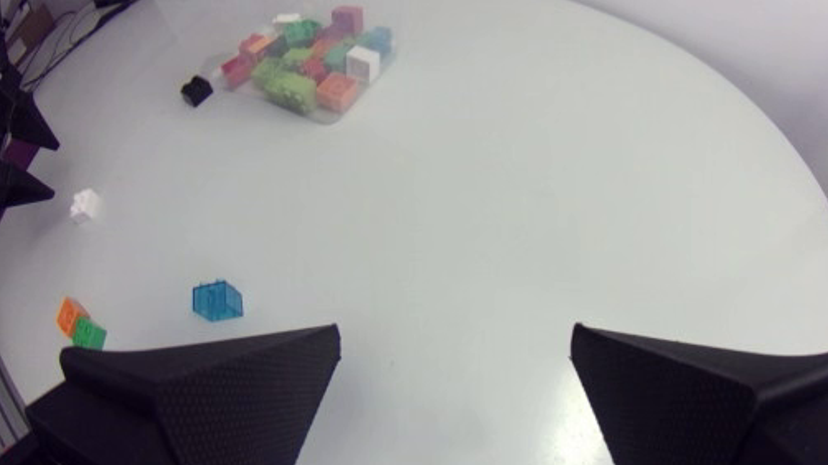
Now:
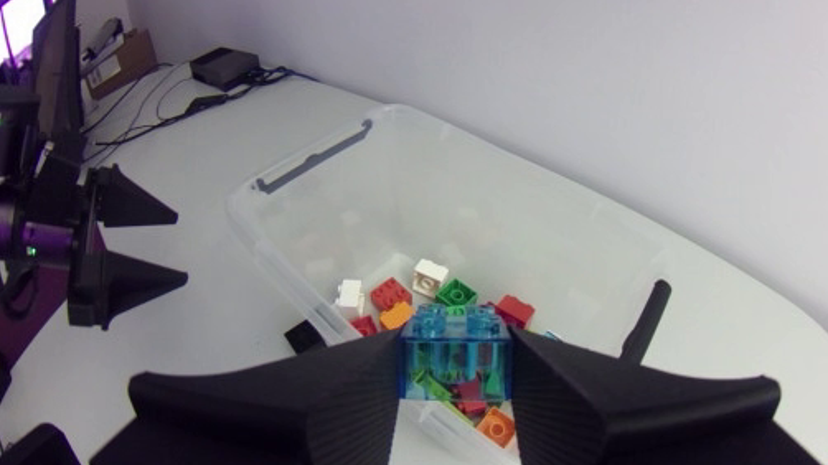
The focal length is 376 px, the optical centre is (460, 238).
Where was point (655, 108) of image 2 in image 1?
out of view
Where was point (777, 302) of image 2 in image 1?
[629, 29]
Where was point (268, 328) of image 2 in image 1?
[170, 95]
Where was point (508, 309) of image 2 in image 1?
[342, 11]
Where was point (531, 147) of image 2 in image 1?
out of view
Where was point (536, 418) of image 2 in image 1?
on the gripper
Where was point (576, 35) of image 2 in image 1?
out of view
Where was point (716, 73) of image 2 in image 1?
out of view
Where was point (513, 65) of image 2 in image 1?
out of view
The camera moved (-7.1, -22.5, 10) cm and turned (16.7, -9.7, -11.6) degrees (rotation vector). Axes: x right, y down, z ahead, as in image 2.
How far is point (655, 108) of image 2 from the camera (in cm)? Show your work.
In image 1: out of view, so can't triangulate
Depth ≈ 43.0 cm
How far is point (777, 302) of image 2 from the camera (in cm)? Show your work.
In image 1: (629, 29)
Lens distortion: too large to triangulate
Depth ≈ 42.0 cm
